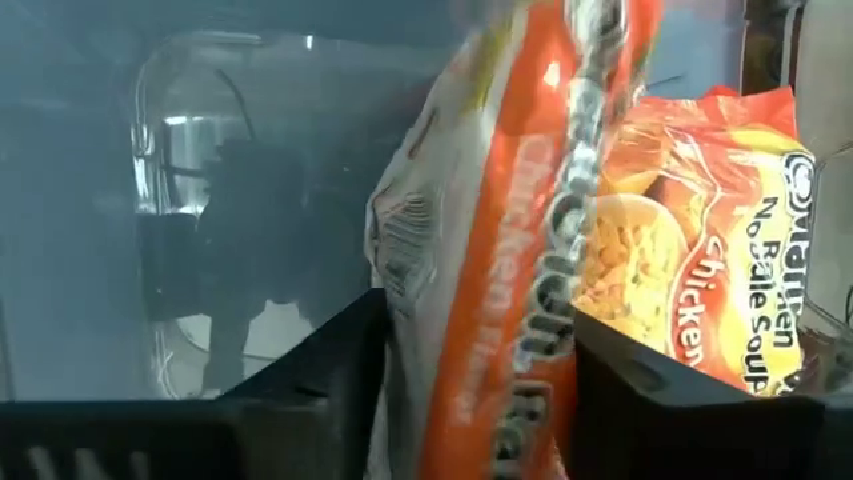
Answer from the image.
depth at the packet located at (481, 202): 72 mm
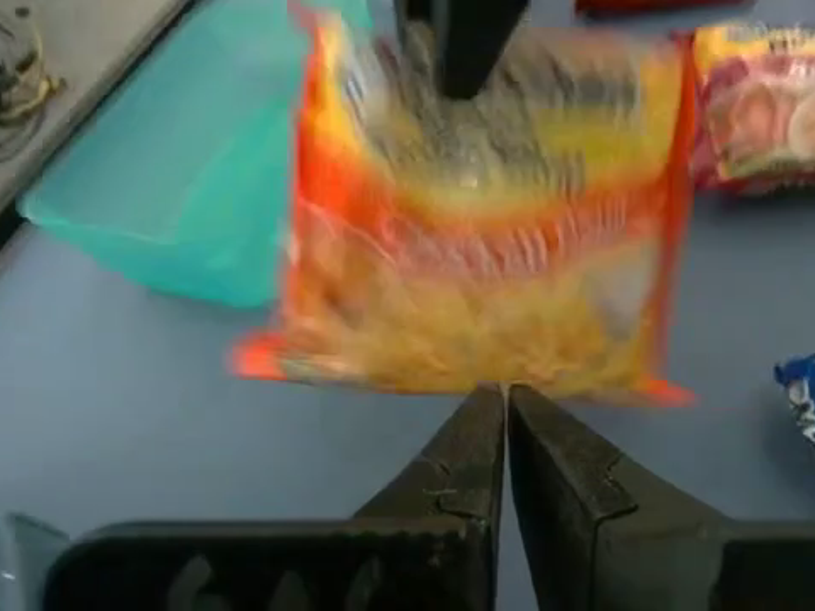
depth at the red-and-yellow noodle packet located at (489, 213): 146 mm
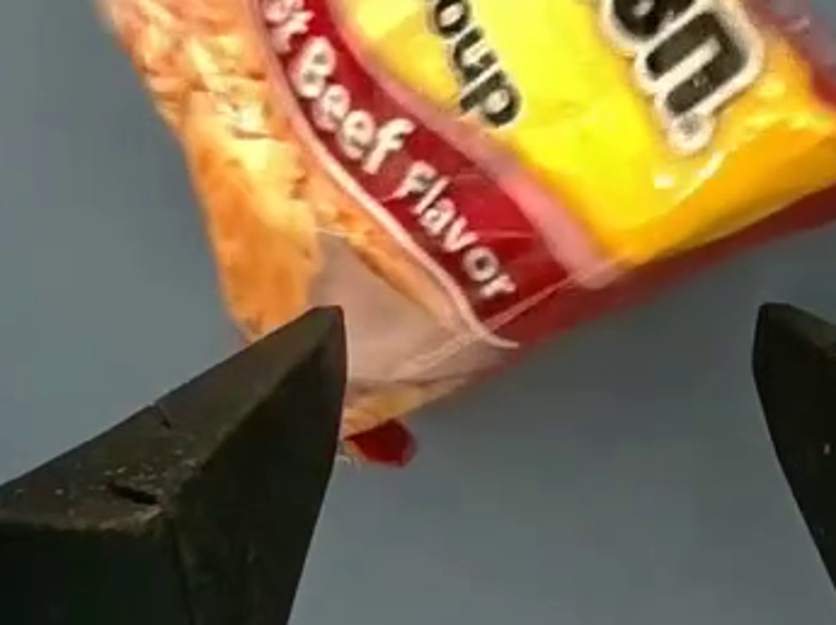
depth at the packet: 109 mm
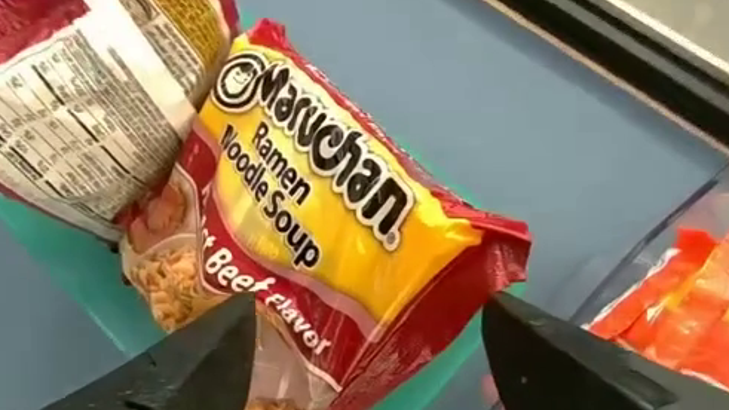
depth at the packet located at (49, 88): 138 mm
